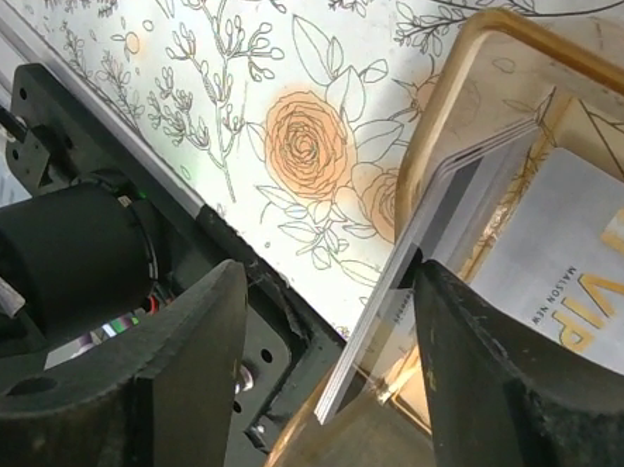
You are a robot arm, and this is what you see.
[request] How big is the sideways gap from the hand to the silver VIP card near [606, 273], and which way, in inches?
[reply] right by 2.9 in
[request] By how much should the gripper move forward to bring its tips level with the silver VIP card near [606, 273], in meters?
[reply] 0.007 m
